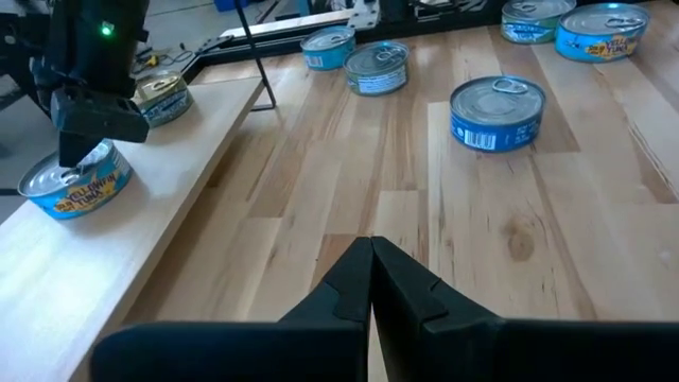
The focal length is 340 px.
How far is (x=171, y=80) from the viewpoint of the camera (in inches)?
16.63

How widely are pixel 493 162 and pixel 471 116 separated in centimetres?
4.8

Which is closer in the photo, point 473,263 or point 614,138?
point 473,263

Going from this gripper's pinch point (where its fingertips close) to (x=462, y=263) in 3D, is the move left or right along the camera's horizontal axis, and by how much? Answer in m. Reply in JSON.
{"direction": "right", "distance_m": 0.077}

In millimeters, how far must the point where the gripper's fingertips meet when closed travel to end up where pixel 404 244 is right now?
167

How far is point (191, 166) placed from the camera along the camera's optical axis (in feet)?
1.093

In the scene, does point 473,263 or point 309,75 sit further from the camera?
point 309,75

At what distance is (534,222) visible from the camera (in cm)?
26.0

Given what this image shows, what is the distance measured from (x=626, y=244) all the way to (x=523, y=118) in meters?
0.127

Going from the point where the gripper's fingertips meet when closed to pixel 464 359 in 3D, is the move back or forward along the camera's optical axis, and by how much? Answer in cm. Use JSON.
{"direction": "back", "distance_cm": 6.5}

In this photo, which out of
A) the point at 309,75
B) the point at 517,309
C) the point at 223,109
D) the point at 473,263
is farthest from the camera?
the point at 309,75

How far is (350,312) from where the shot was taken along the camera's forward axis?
0.061 m

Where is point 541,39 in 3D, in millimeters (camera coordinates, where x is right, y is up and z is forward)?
(262, 202, 445)

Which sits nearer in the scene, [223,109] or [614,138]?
[614,138]

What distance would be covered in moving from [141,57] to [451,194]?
4175mm

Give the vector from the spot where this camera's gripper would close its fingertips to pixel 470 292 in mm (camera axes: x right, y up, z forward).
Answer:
(77, -47, 122)

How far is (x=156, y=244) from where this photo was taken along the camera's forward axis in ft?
0.878

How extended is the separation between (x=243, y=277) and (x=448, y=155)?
0.715ft

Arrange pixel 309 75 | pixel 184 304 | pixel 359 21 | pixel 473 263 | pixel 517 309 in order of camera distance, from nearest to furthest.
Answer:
pixel 517 309
pixel 473 263
pixel 184 304
pixel 309 75
pixel 359 21

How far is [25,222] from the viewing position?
324mm

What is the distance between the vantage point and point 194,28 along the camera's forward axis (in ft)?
12.906

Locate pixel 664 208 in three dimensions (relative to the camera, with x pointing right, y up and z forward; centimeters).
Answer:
(23.2, -1.0, 24.4)

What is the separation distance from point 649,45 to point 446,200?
33.3 centimetres

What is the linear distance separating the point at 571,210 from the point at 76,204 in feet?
1.354

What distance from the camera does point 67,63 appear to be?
250mm

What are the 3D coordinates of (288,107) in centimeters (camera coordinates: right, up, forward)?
(-7.3, 11.8, 46.9)

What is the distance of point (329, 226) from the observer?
30.0 centimetres
